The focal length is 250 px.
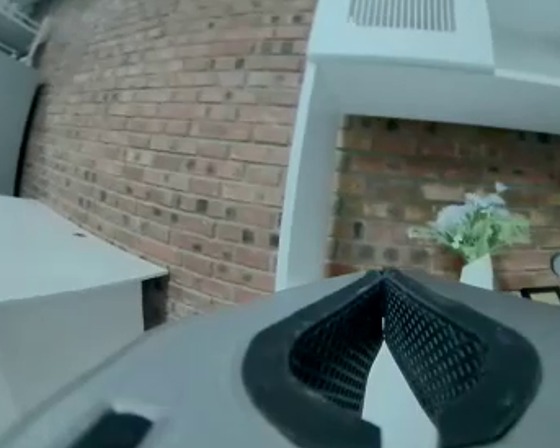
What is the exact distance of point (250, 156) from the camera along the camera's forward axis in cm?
72.2

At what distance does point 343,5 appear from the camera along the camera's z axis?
0.947 feet

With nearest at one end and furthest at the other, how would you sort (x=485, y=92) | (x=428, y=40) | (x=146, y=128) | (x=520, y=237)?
(x=428, y=40), (x=485, y=92), (x=520, y=237), (x=146, y=128)

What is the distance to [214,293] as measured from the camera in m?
0.80

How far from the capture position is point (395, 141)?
557 mm

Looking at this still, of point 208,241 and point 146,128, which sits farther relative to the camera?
point 146,128

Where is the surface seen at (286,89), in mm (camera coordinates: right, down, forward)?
(-1, -387, 667)

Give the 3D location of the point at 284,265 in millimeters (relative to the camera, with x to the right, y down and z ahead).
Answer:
(6, 59, 372)

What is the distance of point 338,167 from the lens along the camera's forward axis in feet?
2.04

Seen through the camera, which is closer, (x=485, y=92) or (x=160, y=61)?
(x=485, y=92)

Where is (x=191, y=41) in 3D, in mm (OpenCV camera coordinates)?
(-388, -644, 808)

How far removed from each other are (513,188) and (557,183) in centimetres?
14.9

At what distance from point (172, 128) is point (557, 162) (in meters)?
1.22

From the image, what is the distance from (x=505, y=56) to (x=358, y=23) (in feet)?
1.58

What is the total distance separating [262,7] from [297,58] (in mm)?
291

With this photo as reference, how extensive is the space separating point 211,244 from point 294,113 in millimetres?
454

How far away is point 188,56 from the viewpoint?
81.2cm

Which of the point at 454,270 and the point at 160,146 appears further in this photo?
the point at 160,146

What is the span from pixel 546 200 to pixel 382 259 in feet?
1.58

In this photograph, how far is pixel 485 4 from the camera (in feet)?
0.62

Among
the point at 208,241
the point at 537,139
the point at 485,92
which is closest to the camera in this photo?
the point at 485,92

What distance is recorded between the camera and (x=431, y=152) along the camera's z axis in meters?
0.52

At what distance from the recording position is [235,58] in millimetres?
732
